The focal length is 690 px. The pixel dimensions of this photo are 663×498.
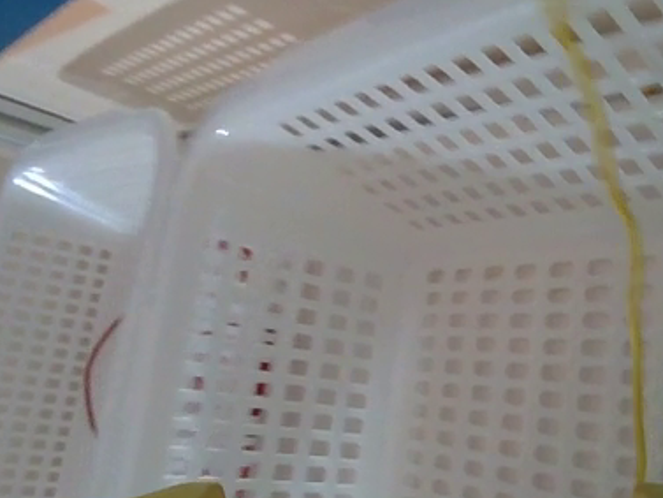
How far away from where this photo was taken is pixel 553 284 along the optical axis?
24.5 cm

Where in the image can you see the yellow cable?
[635,289]

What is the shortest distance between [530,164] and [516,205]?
28 millimetres

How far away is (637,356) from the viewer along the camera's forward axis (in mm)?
207

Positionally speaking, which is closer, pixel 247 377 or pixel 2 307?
pixel 247 377

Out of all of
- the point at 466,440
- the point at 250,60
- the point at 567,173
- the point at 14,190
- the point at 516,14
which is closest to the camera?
the point at 516,14

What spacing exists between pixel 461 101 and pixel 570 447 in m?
0.12

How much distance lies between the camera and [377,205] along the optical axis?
28.2 cm

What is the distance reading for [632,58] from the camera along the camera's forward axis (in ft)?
0.53

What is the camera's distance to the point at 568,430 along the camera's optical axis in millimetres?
226

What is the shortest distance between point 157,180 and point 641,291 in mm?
192

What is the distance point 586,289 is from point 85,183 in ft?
1.10

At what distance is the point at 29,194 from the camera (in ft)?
1.59

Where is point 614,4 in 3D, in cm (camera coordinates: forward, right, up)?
(14.8, 6.3, 5.4)

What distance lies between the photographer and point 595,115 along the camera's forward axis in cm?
18.7

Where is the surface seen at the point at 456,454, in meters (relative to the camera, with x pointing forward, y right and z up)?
(0.262, 0.048, -0.080)

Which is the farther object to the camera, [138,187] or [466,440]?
[138,187]

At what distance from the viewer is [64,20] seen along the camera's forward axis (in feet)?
1.36
